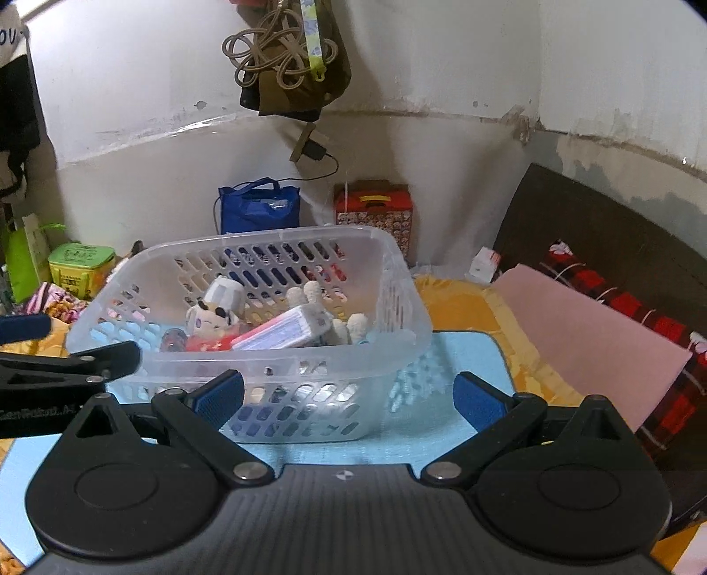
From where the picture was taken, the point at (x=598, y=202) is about 0.73 m away.
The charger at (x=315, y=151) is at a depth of 0.93 m.
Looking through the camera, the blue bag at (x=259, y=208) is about 0.90 m away.
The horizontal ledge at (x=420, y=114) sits 0.94 m from the camera.
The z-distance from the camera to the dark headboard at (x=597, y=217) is 0.73 m.
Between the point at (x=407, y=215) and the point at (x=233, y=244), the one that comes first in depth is the point at (x=233, y=244).
